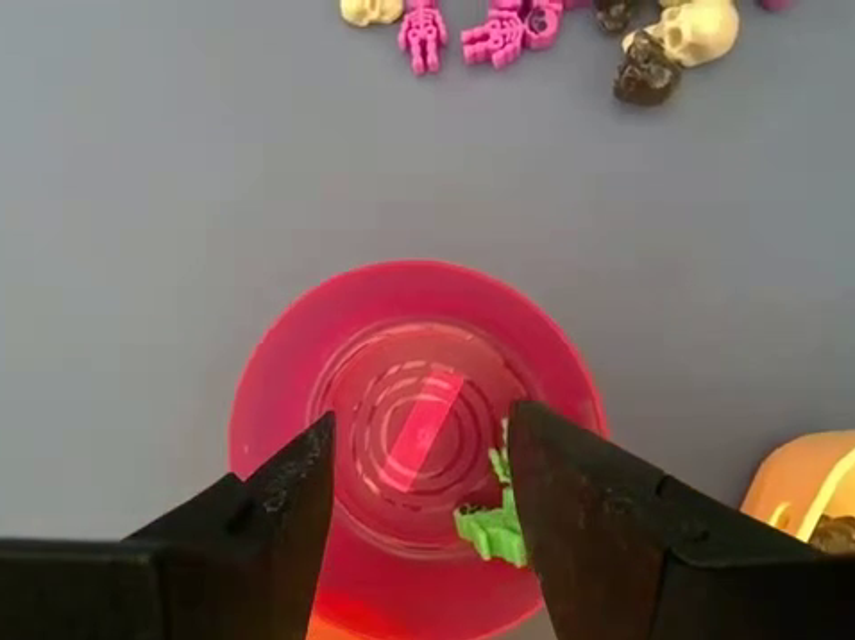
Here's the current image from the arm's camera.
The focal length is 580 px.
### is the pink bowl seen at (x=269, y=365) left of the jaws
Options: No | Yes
Yes

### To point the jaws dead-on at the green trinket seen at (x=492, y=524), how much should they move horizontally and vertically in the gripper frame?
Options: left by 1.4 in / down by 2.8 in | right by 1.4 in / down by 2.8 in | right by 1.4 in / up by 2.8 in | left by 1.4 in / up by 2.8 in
right by 1.4 in / down by 2.8 in

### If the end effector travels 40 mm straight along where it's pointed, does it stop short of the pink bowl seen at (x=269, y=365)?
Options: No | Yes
Yes

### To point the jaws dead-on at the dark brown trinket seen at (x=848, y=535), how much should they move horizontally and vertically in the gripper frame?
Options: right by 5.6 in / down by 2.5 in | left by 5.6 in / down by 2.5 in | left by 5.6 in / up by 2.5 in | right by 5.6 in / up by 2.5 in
right by 5.6 in / down by 2.5 in

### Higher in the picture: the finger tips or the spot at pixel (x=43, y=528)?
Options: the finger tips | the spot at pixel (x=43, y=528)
the finger tips

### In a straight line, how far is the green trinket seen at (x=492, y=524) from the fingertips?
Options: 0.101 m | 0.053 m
0.101 m

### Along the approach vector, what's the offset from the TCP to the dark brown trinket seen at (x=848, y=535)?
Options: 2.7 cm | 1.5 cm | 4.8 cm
4.8 cm

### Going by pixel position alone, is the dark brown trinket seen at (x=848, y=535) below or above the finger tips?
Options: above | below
below

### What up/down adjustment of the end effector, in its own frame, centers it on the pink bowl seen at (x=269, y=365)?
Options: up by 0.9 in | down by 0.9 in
down by 0.9 in

